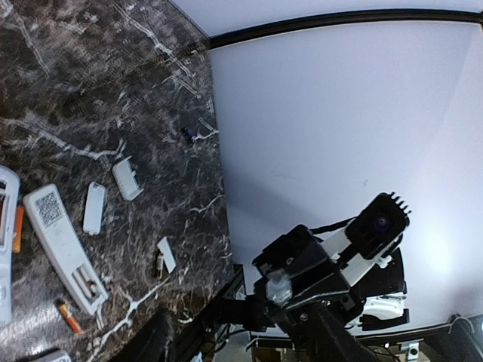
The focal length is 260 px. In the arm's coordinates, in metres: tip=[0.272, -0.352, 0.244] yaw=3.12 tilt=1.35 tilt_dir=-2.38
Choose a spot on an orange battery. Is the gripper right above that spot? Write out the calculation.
Orange battery: pixel (19, 219)
Going straight down, the gripper lands at: (2, 270)
Offset right in the image ≈ 0.009 m
Offset up in the image ≈ 0.051 m
Image right, in the arm's axes = (cos(yaw), sin(yaw)) = (cos(3.12), sin(3.12)) = (-1.000, 0.022)
Image up, in the arm's axes = (-sin(yaw), cos(yaw)) = (-0.022, -1.000)
Move = offset right × image right + offset up × image up = 0.009 × (-1.000, 0.022) + 0.051 × (-0.022, -1.000) = (-0.010, -0.051) m
Target = tip + move = (0.272, -0.352) + (-0.010, -0.051) = (0.262, -0.403) m
Length of the move = √((-0.010)² + (-0.051)²) = 0.052 m
Lined up (within 0.02 m)? 0.052 ≥ 0.02, so no
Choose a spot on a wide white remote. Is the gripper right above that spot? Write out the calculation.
Wide white remote: pixel (9, 179)
Going straight down, the gripper lands at: (2, 270)
Offset right in the image ≈ -0.015 m (measured parallel to the ground, though from here the point appears right of the landing spot)
Offset up in the image ≈ 0.082 m
Image right, in the arm's axes = (cos(yaw), sin(yaw)) = (cos(3.12), sin(3.12)) = (-1.000, 0.022)
Image up, in the arm's axes = (-sin(yaw), cos(yaw)) = (-0.022, -1.000)
Move = offset right × image right + offset up × image up = -0.015 × (-1.000, 0.022) + 0.082 × (-0.022, -1.000) = (0.013, -0.082) m
Target = tip + move = (0.272, -0.352) + (0.013, -0.082) = (0.285, -0.434) m
Length of the move = √(0.013² + (-0.082)²) = 0.083 m
Lined up (within 0.02 m)? 0.083 ≥ 0.02, so no
